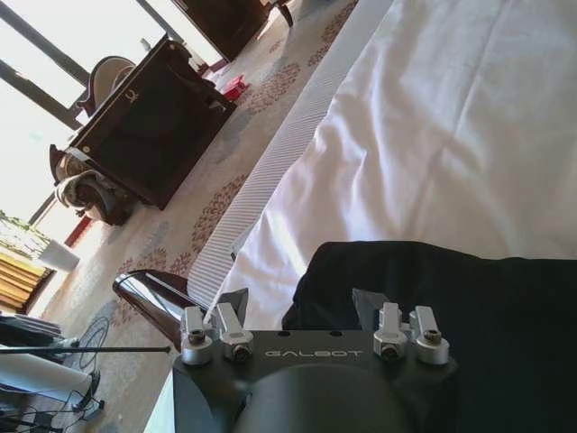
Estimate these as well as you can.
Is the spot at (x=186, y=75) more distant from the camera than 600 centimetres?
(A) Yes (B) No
(B)
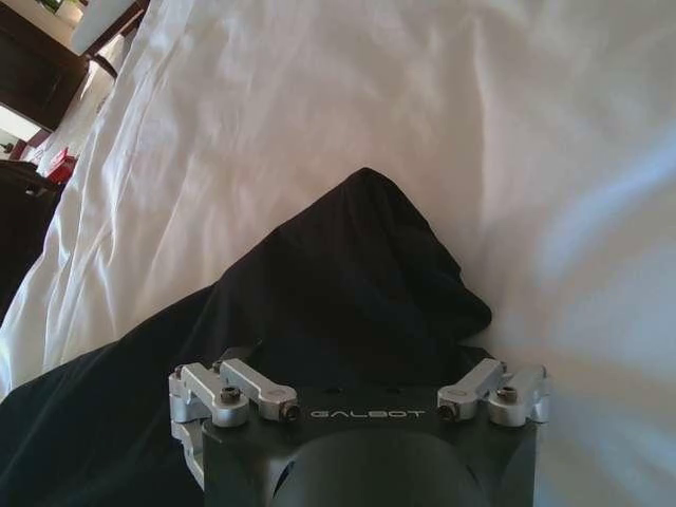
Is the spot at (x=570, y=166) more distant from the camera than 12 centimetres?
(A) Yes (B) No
(A)
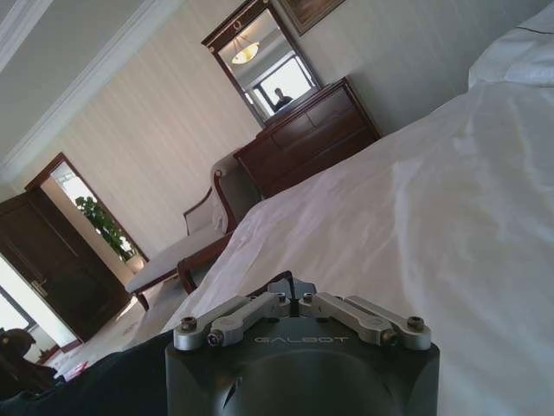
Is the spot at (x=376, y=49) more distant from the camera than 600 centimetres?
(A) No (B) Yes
(A)
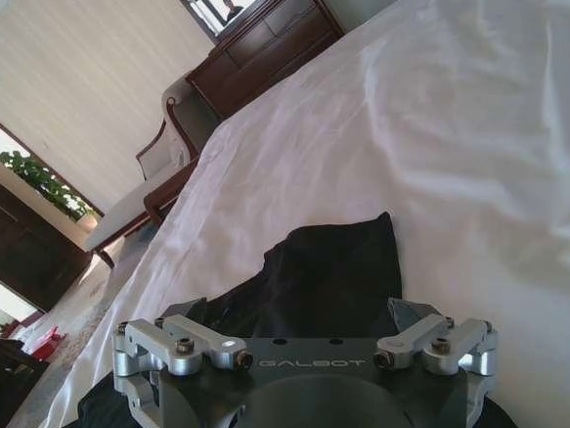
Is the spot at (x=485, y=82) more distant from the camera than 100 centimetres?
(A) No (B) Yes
(A)
